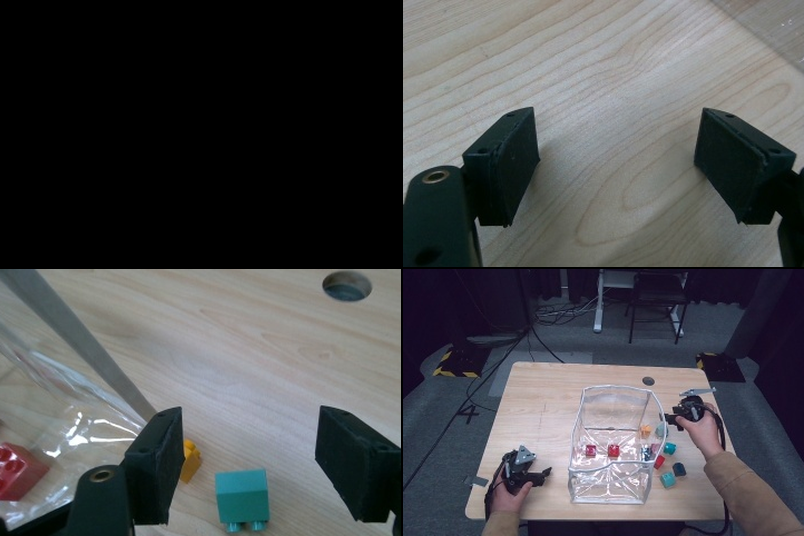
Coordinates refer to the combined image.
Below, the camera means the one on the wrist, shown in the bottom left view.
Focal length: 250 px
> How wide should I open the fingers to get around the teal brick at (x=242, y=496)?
3.1 centimeters
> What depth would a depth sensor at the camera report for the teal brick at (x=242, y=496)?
14.9 centimeters
